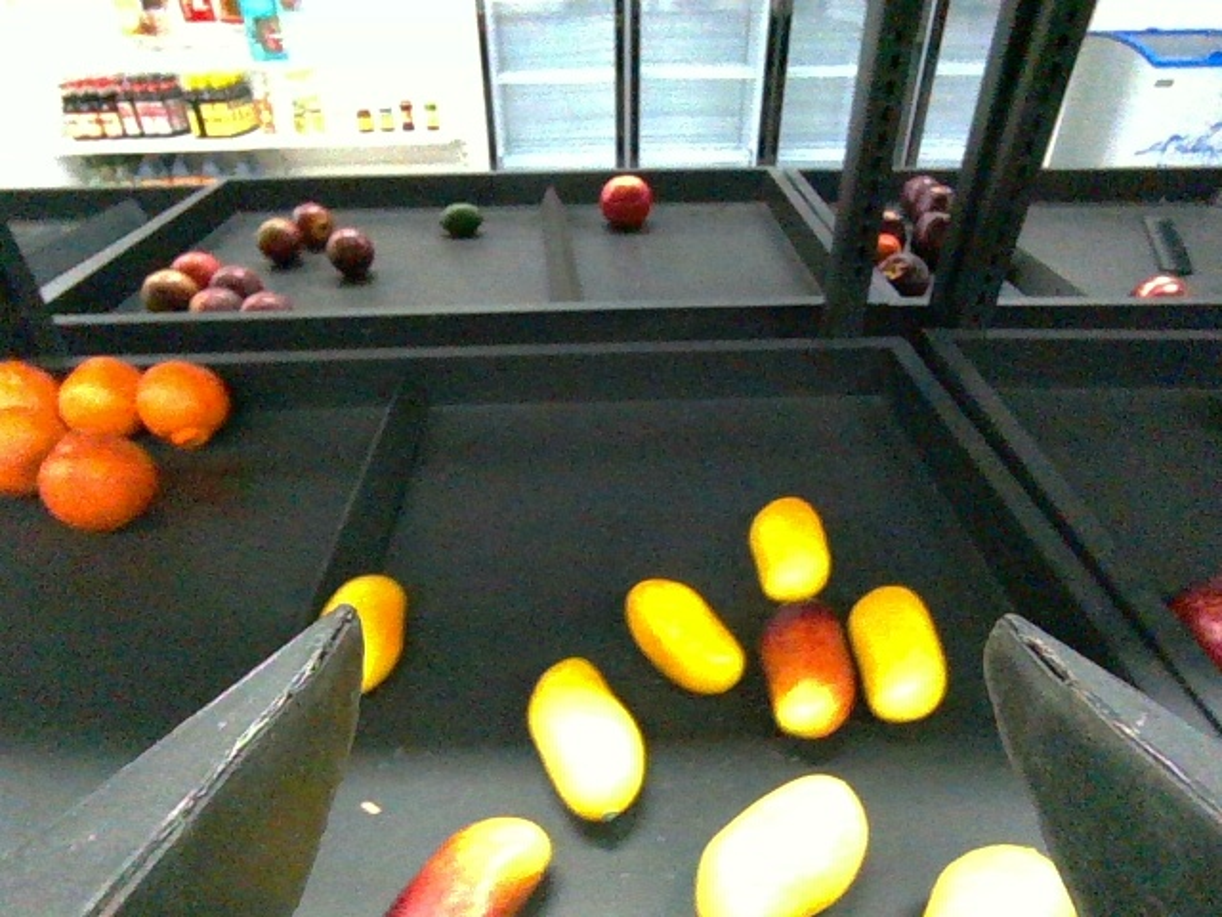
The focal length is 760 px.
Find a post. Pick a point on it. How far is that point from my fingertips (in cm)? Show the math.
Where the fingertips would meet: at (671, 638), depth ~ 10.0 cm
Post: at (867, 151), depth ~ 82.9 cm
Ahead = object depth - fingertip depth = 82.9 - 10.0 = 72.9 cm
Right of the fingertips ~ 27.3 cm
Down from the fingertips ~ -36.9 cm
Total distance = sqrt(ahead**2 + right**2 + down**2) = sqrt(72.9**2 + 27.3**2 + (-36.9)**2) = 86.1 cm
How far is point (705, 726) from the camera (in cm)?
55.8
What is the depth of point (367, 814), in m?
0.51
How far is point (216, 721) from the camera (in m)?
0.07
